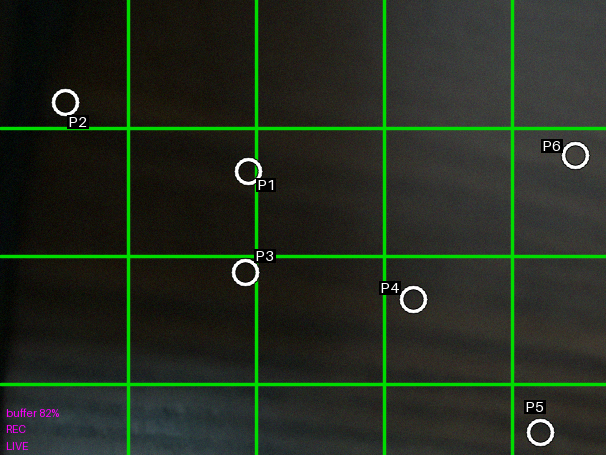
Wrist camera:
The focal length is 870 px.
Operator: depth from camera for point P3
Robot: Around 90 millimetres.
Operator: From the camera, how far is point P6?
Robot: Around 90 millimetres.
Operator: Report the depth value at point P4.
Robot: Around 93 millimetres.
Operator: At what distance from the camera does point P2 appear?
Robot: Around 84 millimetres.
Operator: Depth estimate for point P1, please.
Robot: Around 87 millimetres.
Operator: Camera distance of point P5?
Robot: Around 99 millimetres.
